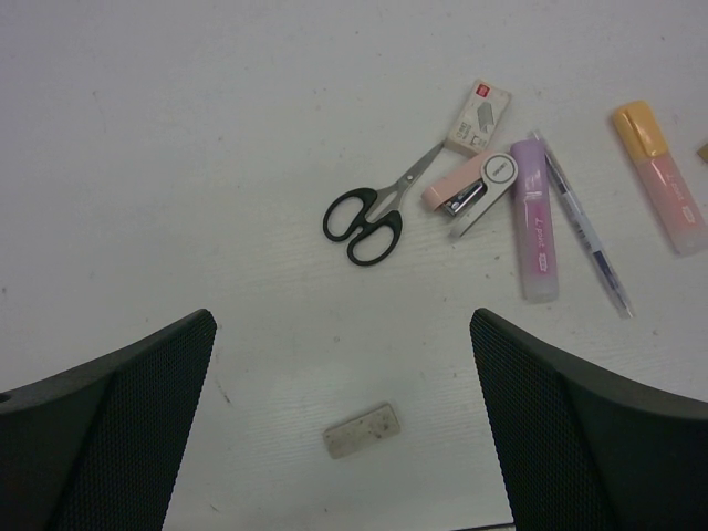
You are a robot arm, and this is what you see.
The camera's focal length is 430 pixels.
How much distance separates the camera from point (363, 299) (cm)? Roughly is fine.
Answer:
I'd say 33 cm.
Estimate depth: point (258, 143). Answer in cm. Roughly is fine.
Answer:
That's 35 cm.
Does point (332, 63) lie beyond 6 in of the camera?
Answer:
Yes.
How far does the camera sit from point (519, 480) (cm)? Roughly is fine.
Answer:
The camera is 11 cm from point (519, 480).
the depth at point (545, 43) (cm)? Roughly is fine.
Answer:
34 cm or so.
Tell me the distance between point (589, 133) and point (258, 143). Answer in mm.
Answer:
I get 258 mm.
